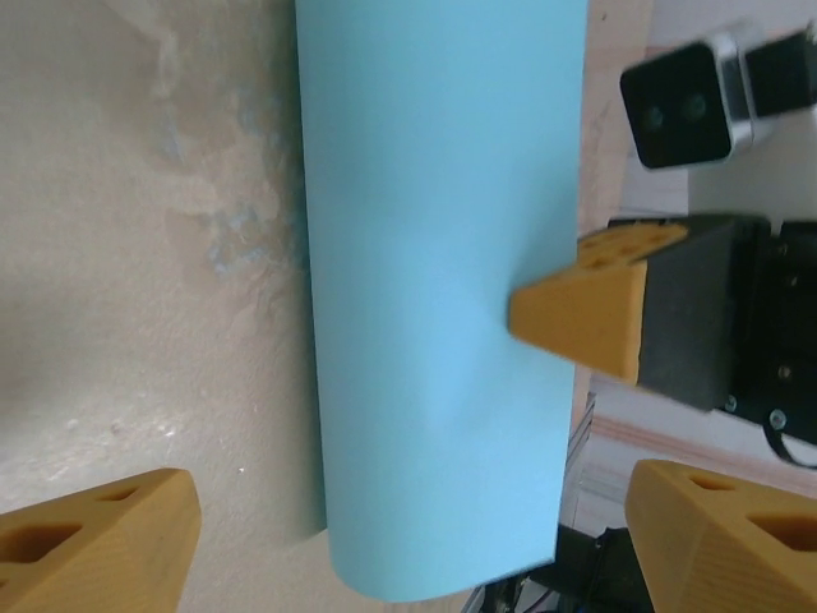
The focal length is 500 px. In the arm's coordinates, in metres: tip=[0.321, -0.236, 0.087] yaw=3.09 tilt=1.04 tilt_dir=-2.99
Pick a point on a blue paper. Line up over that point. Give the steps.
Blue paper: pixel (443, 105)
Spot straight below the gripper: (175, 395)
Error right in the image: about 0.053 m
Error up in the image: about 0.073 m
Image right, in the arm's axes = (cos(yaw), sin(yaw)) = (cos(3.09), sin(3.09)) = (-0.999, 0.052)
Image up, in the arm's axes = (-sin(yaw), cos(yaw)) = (-0.052, -0.999)
Move = error right * image right + error up * image up = 0.053 * (-0.999, 0.052) + 0.073 * (-0.052, -0.999) = (-0.057, -0.070) m
New position = tip + move = (0.321, -0.236) + (-0.057, -0.070) = (0.264, -0.306) m
Length of the move = sqrt((-0.057)^2 + (-0.070)^2) = 0.090 m
Lined up before the move (within 0.02 m)? 0.090 >= 0.02, so no
